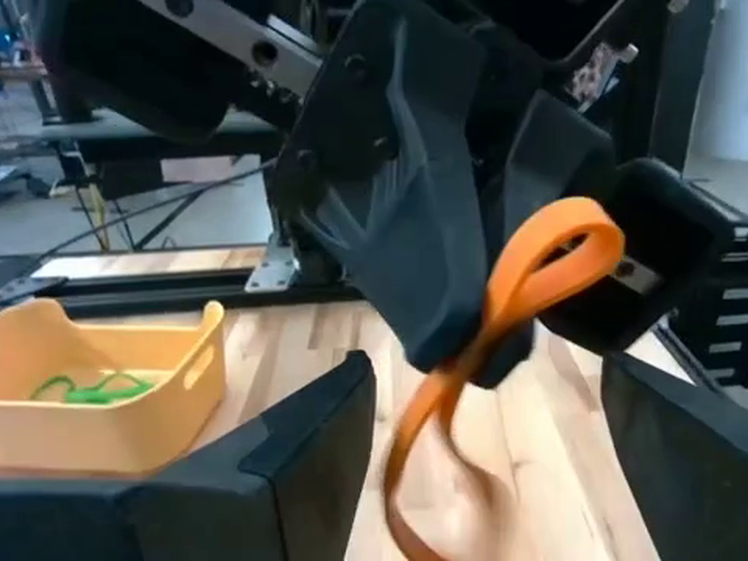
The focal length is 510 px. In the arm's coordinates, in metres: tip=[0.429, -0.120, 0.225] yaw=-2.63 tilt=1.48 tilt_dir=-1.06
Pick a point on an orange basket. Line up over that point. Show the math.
Orange basket: at (10, 430)
Going straight down, the gripper lands at: (492, 373)
Error right in the picture ≈ -0.310 m
Error up in the picture ≈ 0.177 m, after correcting for the viewing angle (in raw pixels, the point is below the landing spot)
Picture right, in the arm's axes = (cos(yaw), sin(yaw)) = (cos(-2.63), sin(-2.63)) = (-0.872, -0.490)
Picture up, in the arm's axes = (-sin(yaw), cos(yaw)) = (0.490, -0.872)
Move = error right × picture right + error up × picture up = -0.310 × (-0.872, -0.490) + 0.177 × (0.490, -0.872) = (0.357, -0.002) m
Target = tip + move = (0.429, -0.120) + (0.357, -0.002) = (0.786, -0.122) m
Distance to move = √(0.357² + (-0.002)²) = 0.357 m
Lined up before moving (within 0.02 m)? 0.357 ≥ 0.02, so no
